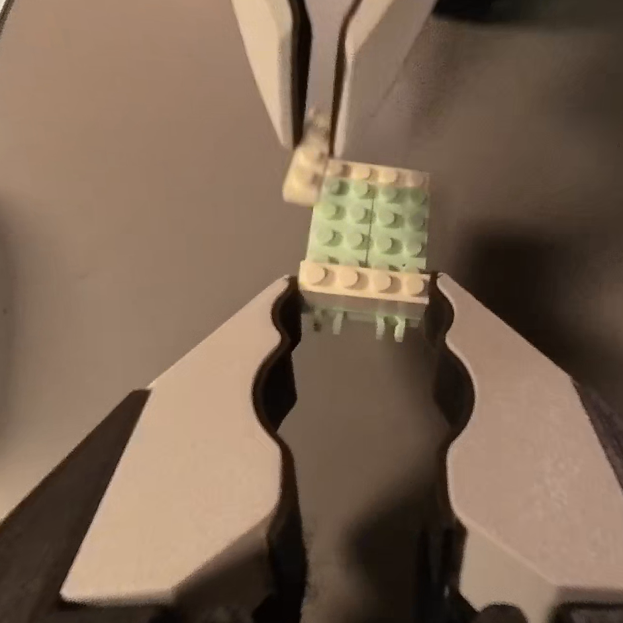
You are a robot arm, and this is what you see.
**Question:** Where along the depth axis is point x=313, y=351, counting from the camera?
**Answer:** 17 cm

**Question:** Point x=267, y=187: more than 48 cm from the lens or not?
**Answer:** no

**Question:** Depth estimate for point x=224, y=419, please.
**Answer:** 9 cm

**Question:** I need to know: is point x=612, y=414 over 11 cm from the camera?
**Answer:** no

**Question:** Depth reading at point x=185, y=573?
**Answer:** 7 cm

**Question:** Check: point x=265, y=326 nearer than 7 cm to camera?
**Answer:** no

